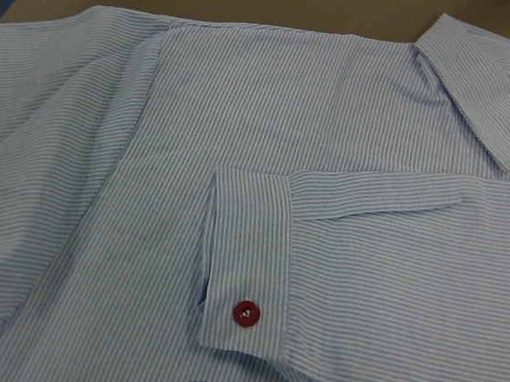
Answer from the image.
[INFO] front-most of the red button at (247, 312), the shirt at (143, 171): The red button
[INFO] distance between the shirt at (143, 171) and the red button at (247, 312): 4 in
